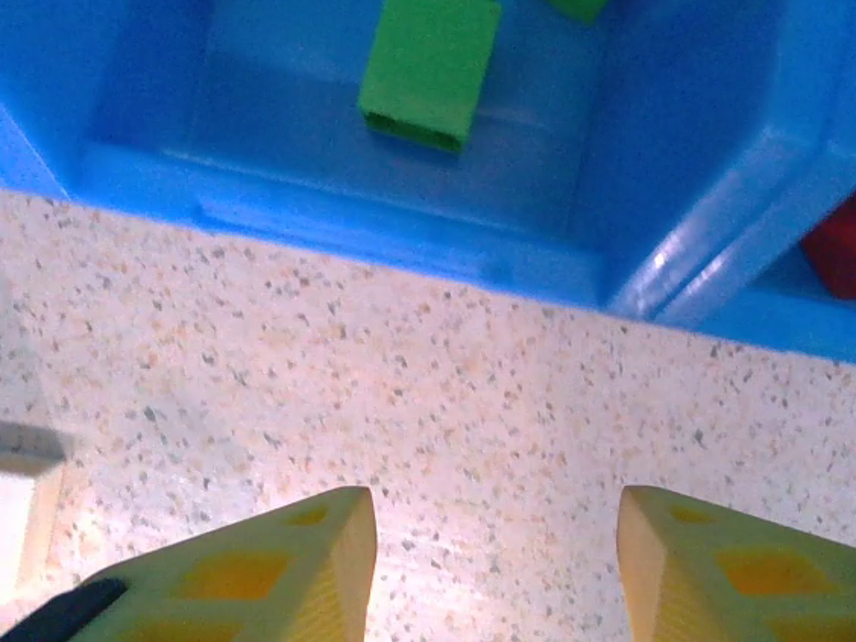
In the wrist camera image, pointing straight at the green lego seen at (436, 28) requires the gripper to move up.
For the fingertips to be even with the green lego seen at (436, 28), the arm must advance 10.9 cm.
The lateral move that lines the hand up with the green lego seen at (436, 28) is 1.6 cm to the left.
